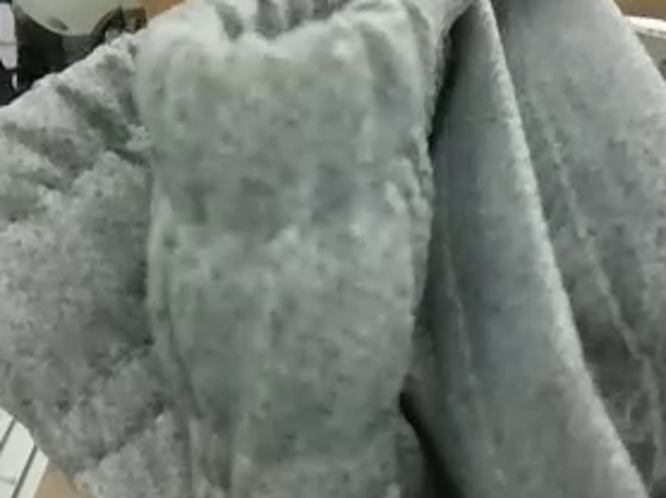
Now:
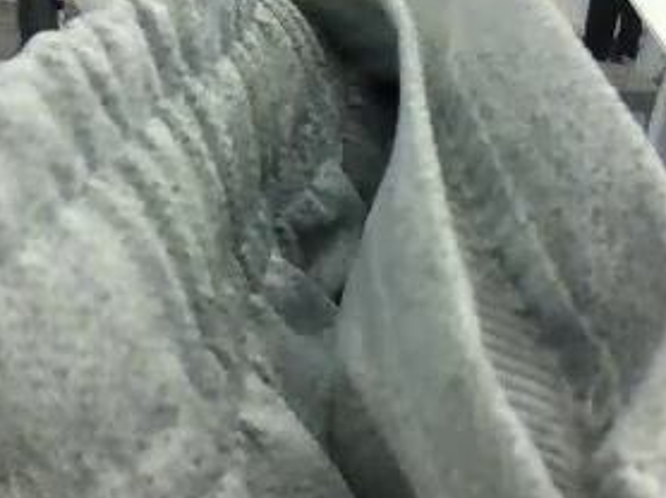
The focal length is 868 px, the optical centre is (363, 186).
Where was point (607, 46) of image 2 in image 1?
hidden
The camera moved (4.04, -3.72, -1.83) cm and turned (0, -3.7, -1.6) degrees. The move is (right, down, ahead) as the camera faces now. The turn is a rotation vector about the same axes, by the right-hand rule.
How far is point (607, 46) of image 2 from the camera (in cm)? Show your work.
Same point in image 1: hidden, so can't triangulate
Depth by eye ~ 429.0 cm
